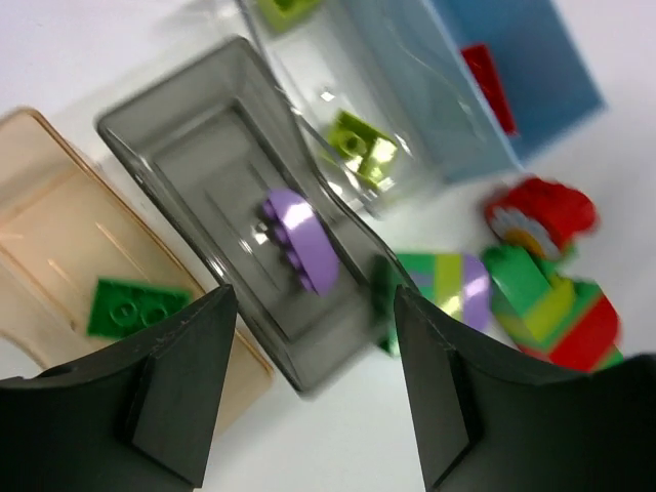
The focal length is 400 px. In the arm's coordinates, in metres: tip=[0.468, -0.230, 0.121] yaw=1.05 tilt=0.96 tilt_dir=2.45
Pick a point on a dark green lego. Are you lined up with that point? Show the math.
Dark green lego: pixel (126, 308)
Going straight down, the gripper lands at: (281, 286)
Error right in the image ≈ -0.085 m
Error up in the image ≈ -0.010 m
Image right, in the arm's axes = (cos(yaw), sin(yaw)) = (cos(1.05), sin(1.05)) = (0.498, 0.867)
Image up, in the arm's axes = (-sin(yaw), cos(yaw)) = (-0.867, 0.498)
Move = error right × image right + error up × image up = -0.085 × (0.498, 0.867) + (-0.010) × (-0.867, 0.498) = (-0.034, -0.079) m
New position = tip + move = (0.468, -0.230) + (-0.034, -0.079) = (0.434, -0.309) m
Distance to move = √((-0.034)² + (-0.079)²) = 0.086 m
Lined up (within 0.02 m)? 0.086 ≥ 0.02, so no
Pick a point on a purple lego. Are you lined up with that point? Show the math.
Purple lego: pixel (299, 233)
Going straight down, the gripper lands at: (281, 286)
Error right in the image ≈ 0.003 m
Error up in the image ≈ 0.028 m
Image right, in the arm's axes = (cos(yaw), sin(yaw)) = (cos(1.05), sin(1.05)) = (0.498, 0.867)
Image up, in the arm's axes = (-sin(yaw), cos(yaw)) = (-0.867, 0.498)
Move = error right × image right + error up × image up = 0.003 × (0.498, 0.867) + 0.028 × (-0.867, 0.498) = (-0.023, 0.017) m
New position = tip + move = (0.468, -0.230) + (-0.023, 0.017) = (0.445, -0.213) m
Distance to move = √((-0.023)² + 0.017²) = 0.029 m
Lined up (within 0.02 m)? 0.029 ≥ 0.02, so no
